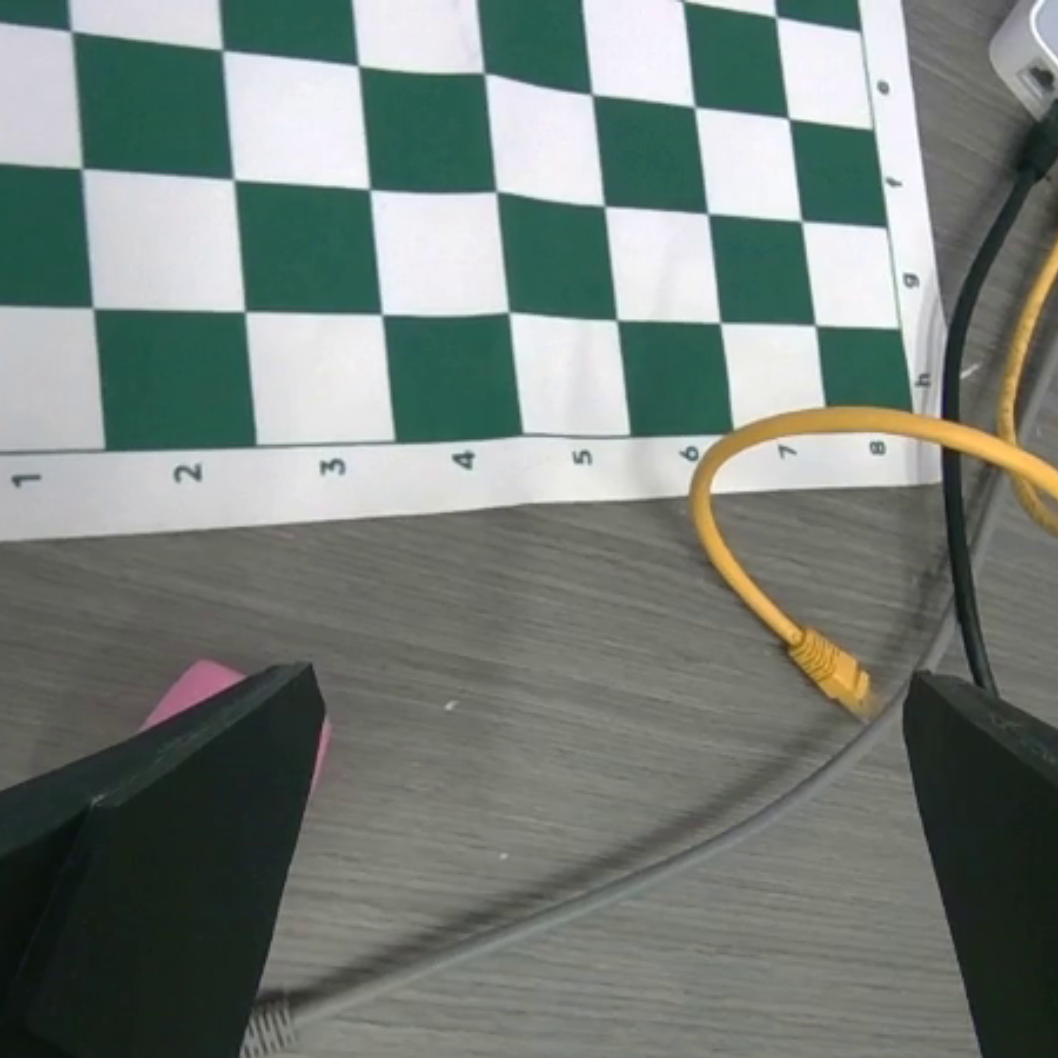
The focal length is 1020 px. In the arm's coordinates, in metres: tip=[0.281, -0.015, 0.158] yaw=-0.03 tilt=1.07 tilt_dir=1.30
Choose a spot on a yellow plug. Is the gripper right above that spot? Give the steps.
Yellow plug: pixel (831, 668)
Spot straight below the gripper: (405, 704)
Error right in the image ≈ 0.133 m
Error up in the image ≈ 0.012 m
Image right, in the arm's axes = (cos(yaw), sin(yaw)) = (cos(-0.03), sin(-0.03)) = (1.000, -0.030)
Image up, in the arm's axes = (-sin(yaw), cos(yaw)) = (0.030, 1.000)
Move = error right × image right + error up × image up = 0.133 × (1.000, -0.030) + 0.012 × (0.030, 1.000) = (0.133, 0.008) m
Goal = tip + move = (0.281, -0.015) + (0.133, 0.008) = (0.414, -0.007) m
Distance to move = √(0.133² + 0.008²) = 0.133 m
Lined up (within 0.02 m)? 0.133 ≥ 0.02, so no
